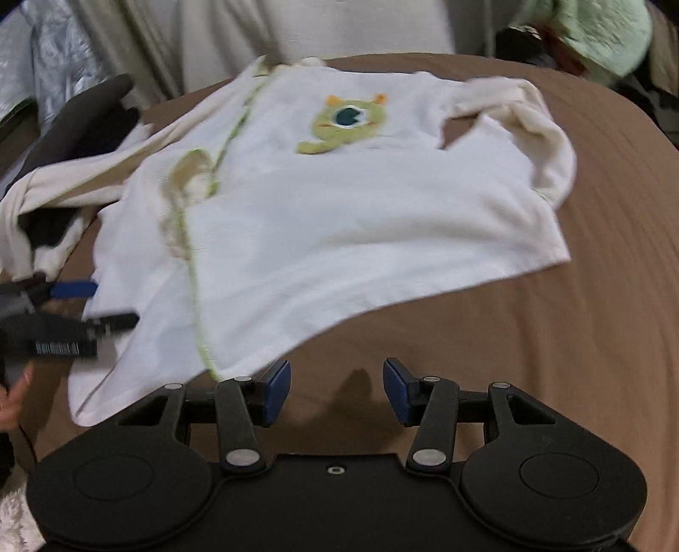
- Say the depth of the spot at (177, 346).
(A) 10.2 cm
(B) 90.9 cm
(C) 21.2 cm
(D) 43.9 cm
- C
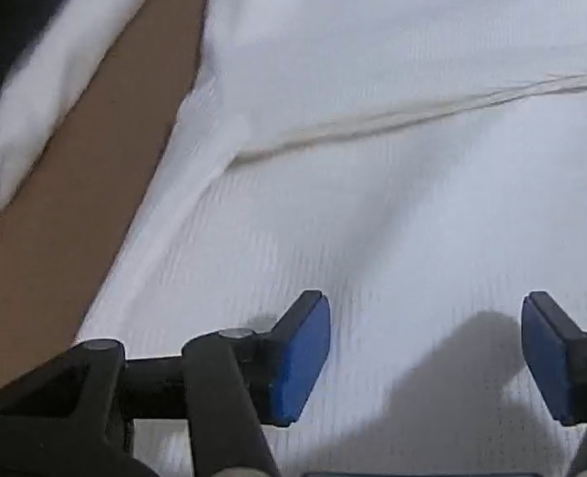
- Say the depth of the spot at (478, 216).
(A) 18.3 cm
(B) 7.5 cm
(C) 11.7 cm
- A
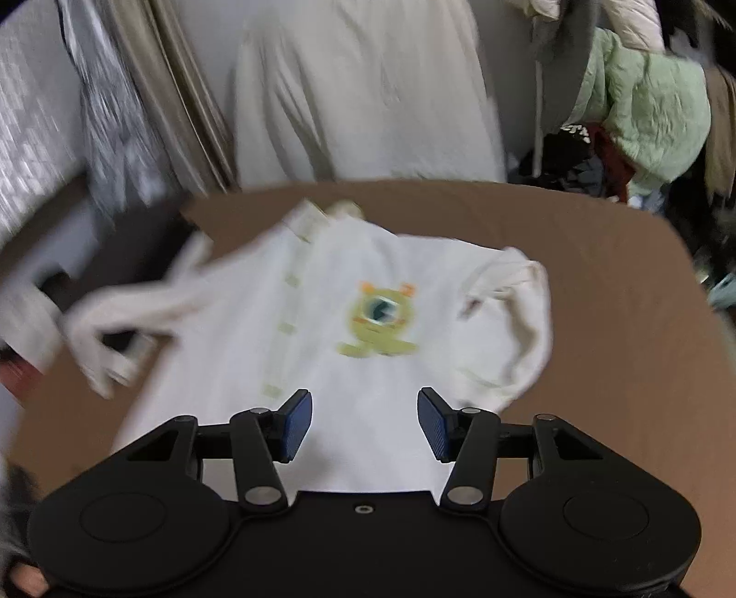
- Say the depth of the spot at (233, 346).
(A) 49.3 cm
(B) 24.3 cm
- A
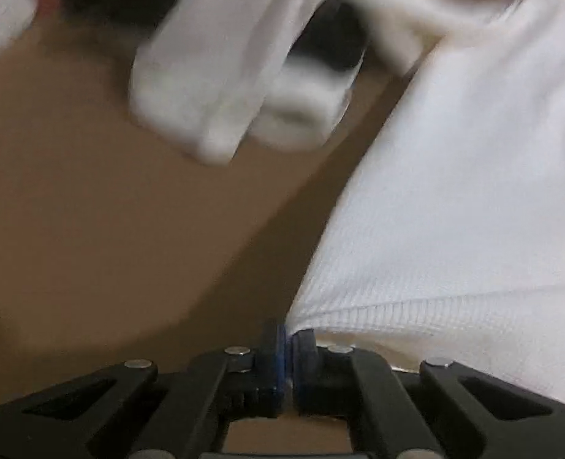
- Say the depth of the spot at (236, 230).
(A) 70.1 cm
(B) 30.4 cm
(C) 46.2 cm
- B
